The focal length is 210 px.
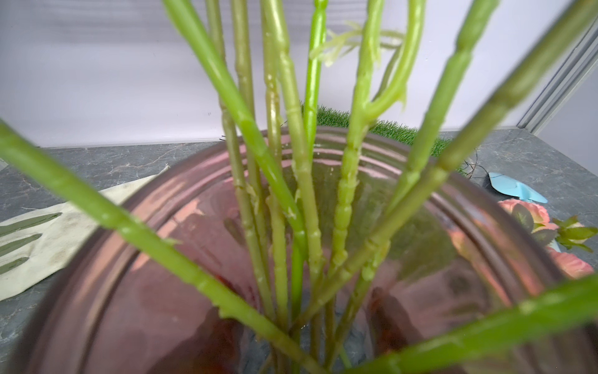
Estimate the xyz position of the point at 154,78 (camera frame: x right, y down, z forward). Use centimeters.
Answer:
(-27.0, -18.6, 38.8)

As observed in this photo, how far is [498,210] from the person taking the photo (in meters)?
0.068

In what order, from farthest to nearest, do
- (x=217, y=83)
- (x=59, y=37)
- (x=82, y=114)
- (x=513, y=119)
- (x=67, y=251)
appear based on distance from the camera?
1. (x=513, y=119)
2. (x=82, y=114)
3. (x=59, y=37)
4. (x=67, y=251)
5. (x=217, y=83)

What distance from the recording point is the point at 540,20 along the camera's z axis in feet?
1.371

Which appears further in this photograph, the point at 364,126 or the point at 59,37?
the point at 59,37

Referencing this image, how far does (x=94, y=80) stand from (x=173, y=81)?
0.131 metres

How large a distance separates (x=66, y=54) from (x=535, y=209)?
72.9 centimetres

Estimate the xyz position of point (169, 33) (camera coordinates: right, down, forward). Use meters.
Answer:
(-0.221, -0.241, 0.355)

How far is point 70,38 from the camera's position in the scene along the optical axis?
1.100 ft

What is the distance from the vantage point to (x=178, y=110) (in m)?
0.430

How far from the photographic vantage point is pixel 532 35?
43.4 cm

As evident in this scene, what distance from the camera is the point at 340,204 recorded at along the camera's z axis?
0.062m

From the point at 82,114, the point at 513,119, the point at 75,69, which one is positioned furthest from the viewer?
the point at 513,119

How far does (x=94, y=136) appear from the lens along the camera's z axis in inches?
16.86

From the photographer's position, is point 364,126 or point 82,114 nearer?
point 364,126

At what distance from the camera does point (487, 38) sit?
42.7 cm

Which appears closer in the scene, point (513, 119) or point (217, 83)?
point (217, 83)

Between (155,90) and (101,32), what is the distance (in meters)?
0.099

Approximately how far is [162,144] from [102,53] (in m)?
0.160

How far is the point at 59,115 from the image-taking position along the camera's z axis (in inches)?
15.54

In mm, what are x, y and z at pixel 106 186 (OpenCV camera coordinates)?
(-324, 3, 351)

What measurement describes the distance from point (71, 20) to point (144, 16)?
10.6 centimetres

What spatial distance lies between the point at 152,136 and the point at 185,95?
0.116 meters
